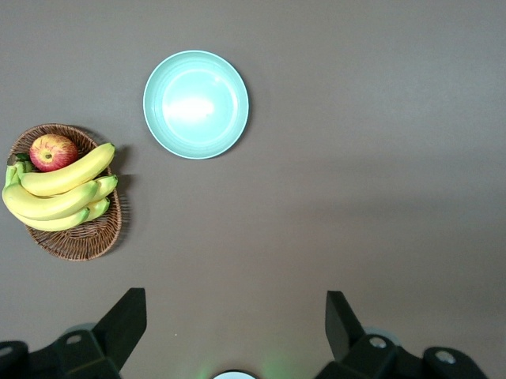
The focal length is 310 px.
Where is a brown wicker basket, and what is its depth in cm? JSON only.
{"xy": [87, 241], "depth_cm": 64.4}
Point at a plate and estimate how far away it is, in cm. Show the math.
Position in the image: (195, 95)
Opposite edges: (196, 50), (196, 159)
Size in the image = 159 - 50 = 109 px
Physical size ≈ 19.8 cm
Distance = focal length × physical size / size in the image = 310 × 19.8 / 109 = 56.3 cm
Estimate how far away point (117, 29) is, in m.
0.570
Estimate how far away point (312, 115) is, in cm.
59.8
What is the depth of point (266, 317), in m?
0.687
